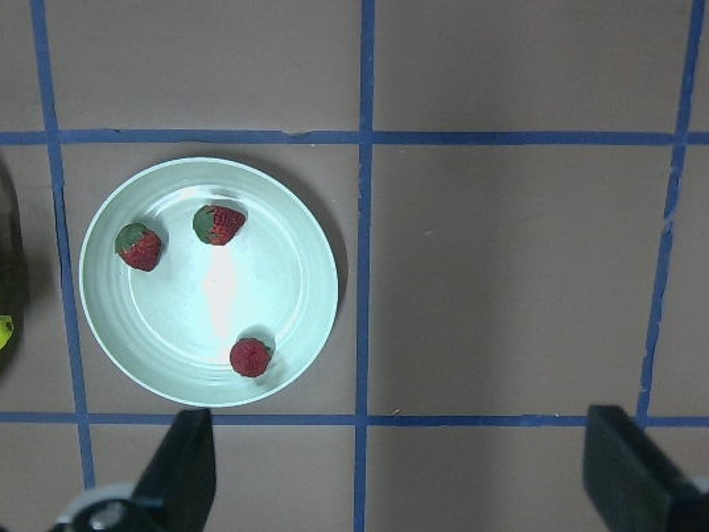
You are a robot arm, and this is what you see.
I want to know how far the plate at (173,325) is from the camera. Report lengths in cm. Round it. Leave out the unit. 50
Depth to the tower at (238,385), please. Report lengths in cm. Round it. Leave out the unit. can't see any tower
